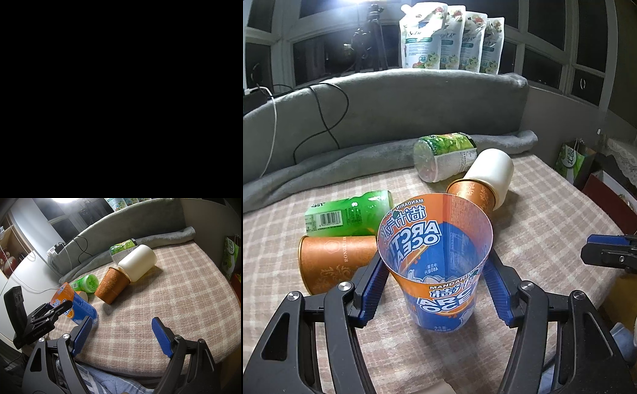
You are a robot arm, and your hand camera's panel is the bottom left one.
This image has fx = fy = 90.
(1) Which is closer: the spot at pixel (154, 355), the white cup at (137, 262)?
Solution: the spot at pixel (154, 355)
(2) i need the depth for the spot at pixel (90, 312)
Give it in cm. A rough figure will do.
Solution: roughly 21 centimetres
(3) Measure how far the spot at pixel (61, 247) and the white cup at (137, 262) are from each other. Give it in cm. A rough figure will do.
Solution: roughly 50 centimetres
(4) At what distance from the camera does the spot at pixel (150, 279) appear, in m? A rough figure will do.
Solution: roughly 0.24 metres
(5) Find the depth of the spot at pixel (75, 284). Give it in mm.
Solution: roughly 324 millimetres
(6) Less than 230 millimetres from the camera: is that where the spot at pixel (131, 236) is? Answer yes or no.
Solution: no
